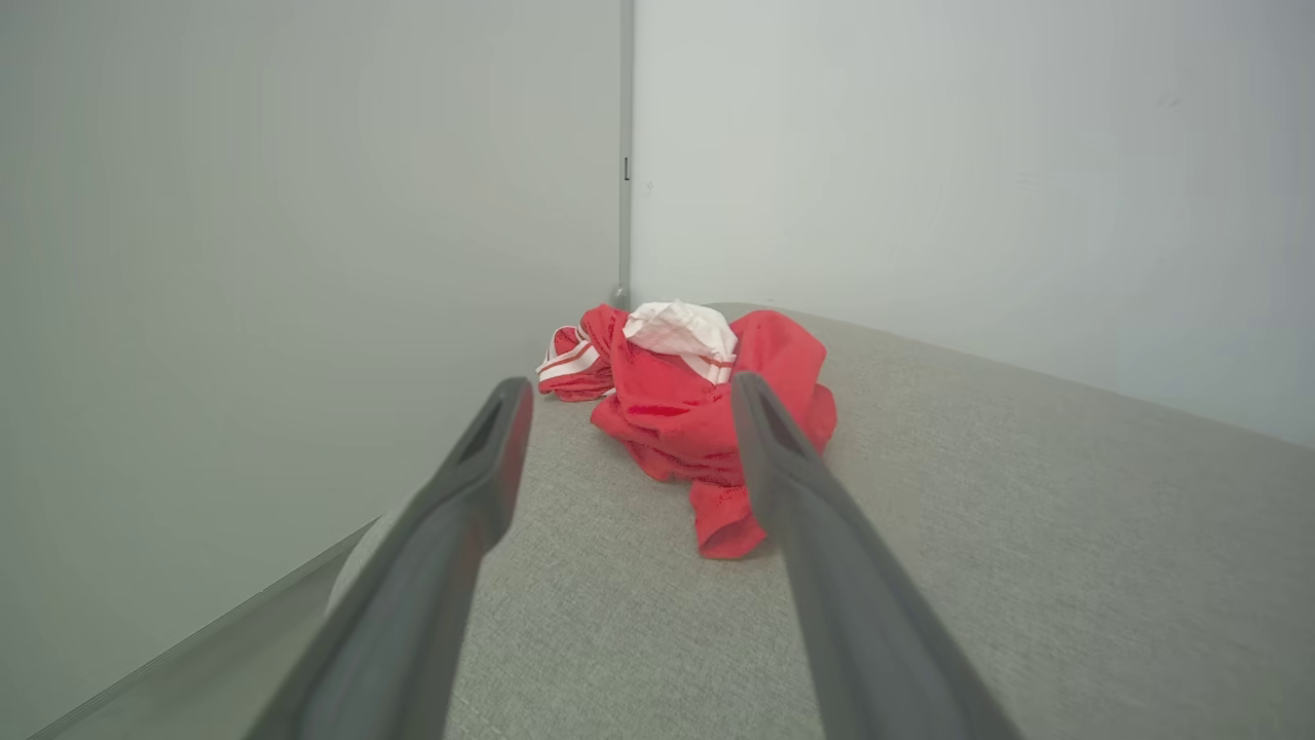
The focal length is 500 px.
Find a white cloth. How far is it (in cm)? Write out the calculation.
Position in the image: (682, 330)
Opposite edges: (675, 355), (699, 305)
Apparent size = sqrt((699 - 675)**2 + (355 - 305)**2) = 55 px
True size ~ 3.9 cm
Distance = focal length * true size / apparent size = 500 * 3.9 / 55 = 35.5 cm
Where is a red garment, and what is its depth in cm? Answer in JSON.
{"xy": [664, 412], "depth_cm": 29.8}
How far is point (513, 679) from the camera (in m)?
0.23
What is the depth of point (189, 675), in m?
0.46
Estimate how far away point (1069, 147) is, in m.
0.54
